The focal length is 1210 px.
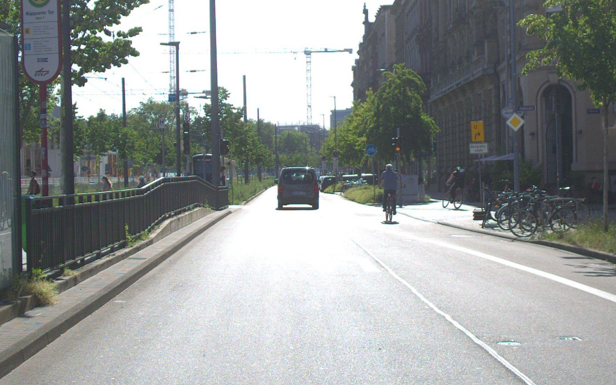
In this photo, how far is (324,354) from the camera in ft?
33.9

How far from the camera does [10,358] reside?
9146 millimetres

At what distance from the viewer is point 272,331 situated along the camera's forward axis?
11.7 m

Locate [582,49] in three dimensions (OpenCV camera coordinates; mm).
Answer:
(5631, -2914, 24925)

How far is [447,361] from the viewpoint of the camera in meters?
10.0

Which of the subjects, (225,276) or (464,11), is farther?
(464,11)

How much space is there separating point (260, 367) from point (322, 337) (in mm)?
1684

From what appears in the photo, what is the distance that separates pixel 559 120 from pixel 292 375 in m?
43.8

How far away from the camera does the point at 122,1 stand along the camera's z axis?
18.5 meters

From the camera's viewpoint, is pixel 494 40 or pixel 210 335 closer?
pixel 210 335

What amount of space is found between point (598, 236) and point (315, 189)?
88.2ft

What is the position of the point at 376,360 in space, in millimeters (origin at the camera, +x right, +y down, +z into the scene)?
(558, 1364, 9960)

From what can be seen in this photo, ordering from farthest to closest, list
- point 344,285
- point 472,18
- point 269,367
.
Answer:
point 472,18, point 344,285, point 269,367

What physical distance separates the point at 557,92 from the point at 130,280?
38.1 meters

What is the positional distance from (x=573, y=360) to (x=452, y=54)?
71.0m

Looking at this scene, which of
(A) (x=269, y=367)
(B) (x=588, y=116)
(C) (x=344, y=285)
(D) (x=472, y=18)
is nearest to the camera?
(A) (x=269, y=367)

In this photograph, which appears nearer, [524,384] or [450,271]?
[524,384]

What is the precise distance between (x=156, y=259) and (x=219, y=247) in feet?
16.8

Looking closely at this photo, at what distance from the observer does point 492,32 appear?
2486 inches

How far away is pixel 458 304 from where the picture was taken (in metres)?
14.4

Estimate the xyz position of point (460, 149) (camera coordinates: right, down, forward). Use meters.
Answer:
(9.99, -2.76, 79.47)

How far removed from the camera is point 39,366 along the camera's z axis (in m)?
9.42

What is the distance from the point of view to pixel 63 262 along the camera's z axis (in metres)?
14.2
